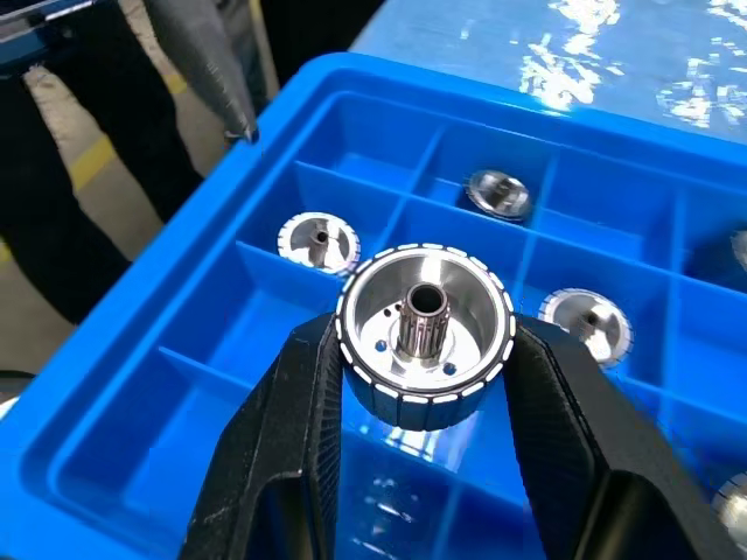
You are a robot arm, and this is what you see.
[request] Quick check: width of the metal roller? Use mm.
[reply] 33 millimetres.
[request] What depth would a depth sensor at the camera report for the metal roller? Use mm.
[reply] 86 millimetres.
